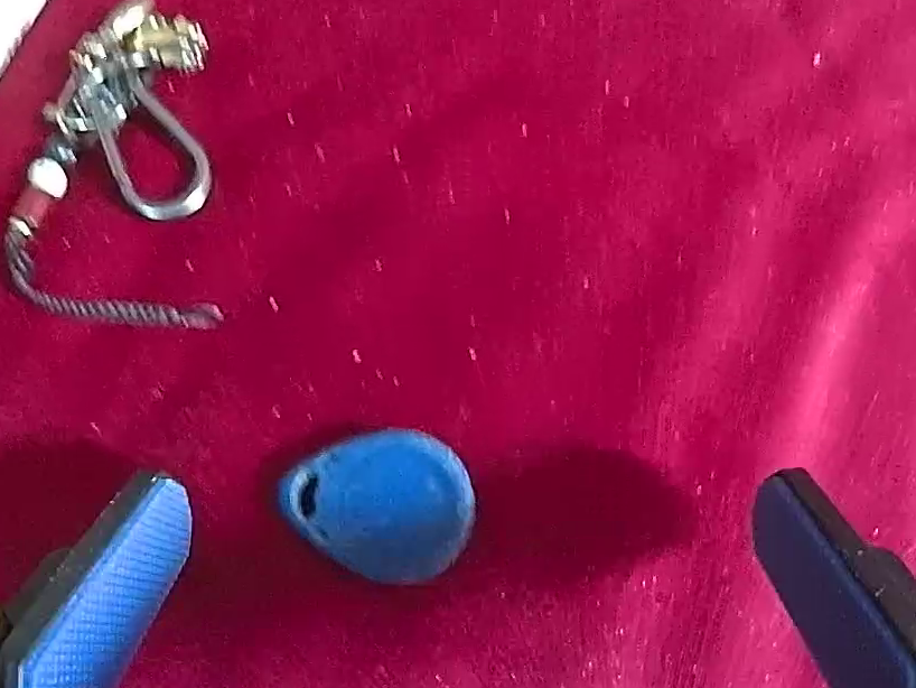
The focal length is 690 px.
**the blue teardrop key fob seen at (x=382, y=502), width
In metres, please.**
Approximately 0.031 metres.

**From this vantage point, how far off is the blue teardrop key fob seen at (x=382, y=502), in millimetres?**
Approximately 118 millimetres.

